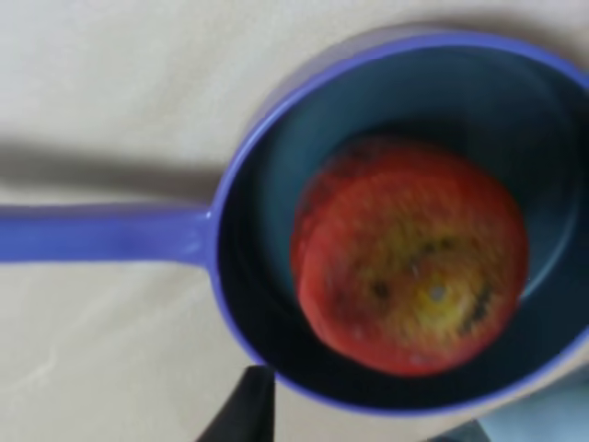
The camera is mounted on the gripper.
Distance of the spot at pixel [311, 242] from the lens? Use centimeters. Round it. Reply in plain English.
From the look of it, the spot at pixel [311, 242] is 16 cm from the camera.
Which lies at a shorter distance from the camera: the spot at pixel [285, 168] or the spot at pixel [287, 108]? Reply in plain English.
Out of the spot at pixel [285, 168] and the spot at pixel [287, 108], closest to the camera is the spot at pixel [287, 108].
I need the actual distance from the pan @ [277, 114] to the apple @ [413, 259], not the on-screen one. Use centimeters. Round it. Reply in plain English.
The pan @ [277, 114] and the apple @ [413, 259] sit about 5 cm from each other.
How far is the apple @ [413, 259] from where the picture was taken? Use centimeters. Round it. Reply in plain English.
Seen from the camera, the apple @ [413, 259] lies at a depth of 15 cm.
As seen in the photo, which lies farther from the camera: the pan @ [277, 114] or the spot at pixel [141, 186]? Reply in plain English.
Between the pan @ [277, 114] and the spot at pixel [141, 186], the object deeper in the scene is the spot at pixel [141, 186].
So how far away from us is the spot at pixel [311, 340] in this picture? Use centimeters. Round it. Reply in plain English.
Looking through the camera, the spot at pixel [311, 340] is about 23 cm away.
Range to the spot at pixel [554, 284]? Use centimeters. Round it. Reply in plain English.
The spot at pixel [554, 284] sits 22 cm from the camera.
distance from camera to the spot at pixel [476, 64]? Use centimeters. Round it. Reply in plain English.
Looking through the camera, the spot at pixel [476, 64] is about 18 cm away.
